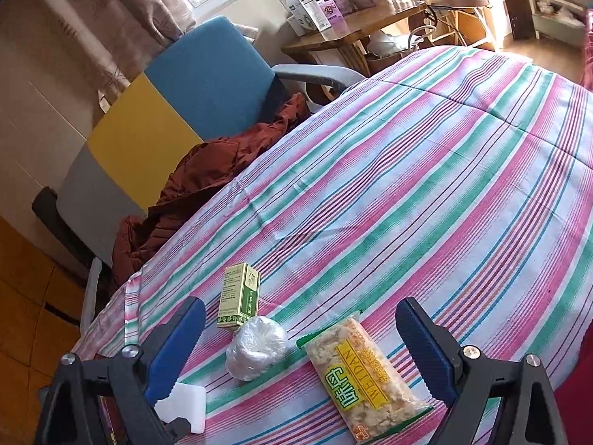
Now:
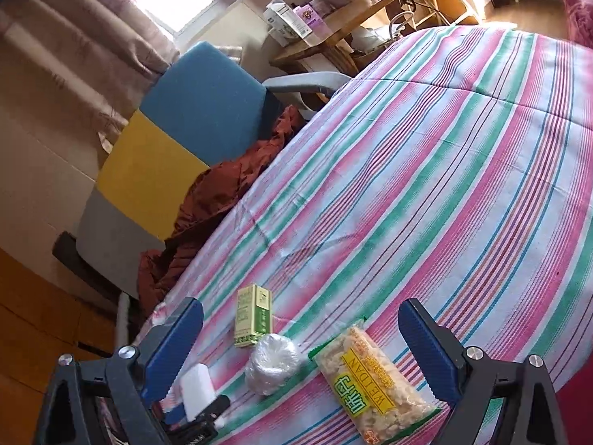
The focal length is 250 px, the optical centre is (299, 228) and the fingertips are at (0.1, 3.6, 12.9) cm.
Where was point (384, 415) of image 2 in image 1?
[377, 411]
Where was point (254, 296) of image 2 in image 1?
[243, 276]
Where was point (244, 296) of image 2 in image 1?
[232, 275]
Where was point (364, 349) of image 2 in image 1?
[361, 341]
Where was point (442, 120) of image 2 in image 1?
[455, 133]
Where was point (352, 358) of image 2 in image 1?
[347, 350]
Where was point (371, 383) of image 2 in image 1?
[365, 377]
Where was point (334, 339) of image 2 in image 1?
[327, 328]
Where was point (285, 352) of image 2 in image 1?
[273, 337]
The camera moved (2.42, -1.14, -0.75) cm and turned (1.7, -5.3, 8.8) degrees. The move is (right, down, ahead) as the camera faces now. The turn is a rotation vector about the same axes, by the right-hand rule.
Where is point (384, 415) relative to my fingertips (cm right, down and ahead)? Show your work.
Match in image 1: (377, 411)
Lens distortion: too large to triangulate
Depth ≈ 12.6 cm
Right of the camera ≈ 5.7 cm
Down from the camera ≈ 12.7 cm
From the fingertips = (right, down, depth) − fingertips = (5.7, 12.7, 12.6) − (0.1, 3.6, 12.9) = (5.6, 9.1, -0.3) cm
Would the fingertips close on that exact spot? no
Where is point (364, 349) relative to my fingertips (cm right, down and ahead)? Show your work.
Match in image 1: (361, 341)
Lens distortion: large, but it has little effect on this depth
With the camera's turn undone = (361, 341) rotated by (-1.7, 5.3, -8.8) degrees = (405, 341)
Disparity in x = 405 − 364 = 41 px
Pixels from centre = 405 − 299 = 106 px
Depth = (focal length × move right − pixels from centre × move ahead) ÷ disparity = (250 × 2.42 − 106 × (-0.75)) ÷ 41 = (605 − (-79.5)) ÷ 41 = 684.5 ÷ 41 = 16.7 cm
Right of the camera ≈ 4.9 cm
Down from the camera ≈ 9.1 cm
From the fingertips = (right, down, depth) − fingertips = (4.9, 9.1, 16.7) − (0.1, 3.6, 12.9) = (4.8, 5.5, 3.8) cm
Would the fingertips close on that exact spot? no
